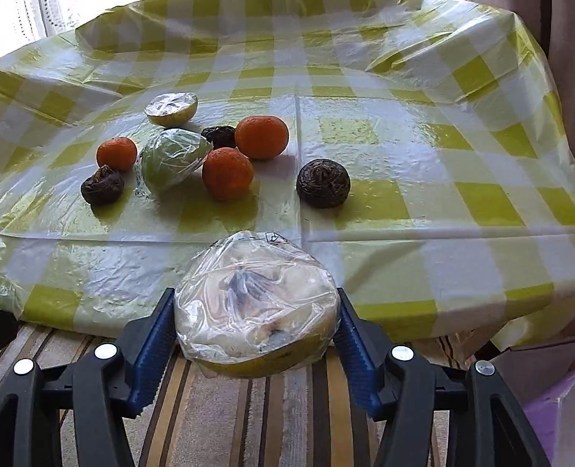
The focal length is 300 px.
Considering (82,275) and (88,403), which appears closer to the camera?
(88,403)

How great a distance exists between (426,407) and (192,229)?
18.1cm

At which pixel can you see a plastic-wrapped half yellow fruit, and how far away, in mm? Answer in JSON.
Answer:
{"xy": [255, 301], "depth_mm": 97}

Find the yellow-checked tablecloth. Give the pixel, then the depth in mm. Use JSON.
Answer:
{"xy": [420, 153], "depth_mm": 259}

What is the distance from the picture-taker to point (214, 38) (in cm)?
49.3

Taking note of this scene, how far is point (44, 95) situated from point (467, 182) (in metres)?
0.60

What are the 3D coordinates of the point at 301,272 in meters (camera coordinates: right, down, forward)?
(0.005, 0.014, 0.109)

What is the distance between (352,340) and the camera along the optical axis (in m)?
0.09

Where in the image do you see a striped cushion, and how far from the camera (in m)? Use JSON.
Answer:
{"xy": [252, 431], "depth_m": 0.117}

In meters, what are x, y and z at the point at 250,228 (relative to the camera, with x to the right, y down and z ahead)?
(-0.025, -0.003, 0.200)

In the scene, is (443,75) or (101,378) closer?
(101,378)

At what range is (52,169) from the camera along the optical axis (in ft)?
0.91

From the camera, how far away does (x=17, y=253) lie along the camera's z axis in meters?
0.18

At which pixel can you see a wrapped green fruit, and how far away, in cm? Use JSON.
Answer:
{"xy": [173, 165], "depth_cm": 19.4}

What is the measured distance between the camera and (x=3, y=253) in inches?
7.24

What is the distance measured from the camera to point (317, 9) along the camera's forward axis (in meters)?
0.49

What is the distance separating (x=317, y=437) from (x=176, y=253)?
0.14 meters

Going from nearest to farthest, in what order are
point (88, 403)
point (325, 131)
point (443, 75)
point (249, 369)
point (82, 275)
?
point (88, 403) < point (249, 369) < point (82, 275) < point (325, 131) < point (443, 75)

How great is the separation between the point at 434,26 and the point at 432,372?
0.54 m

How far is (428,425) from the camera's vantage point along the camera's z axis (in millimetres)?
52

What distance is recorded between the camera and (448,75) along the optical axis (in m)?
0.34
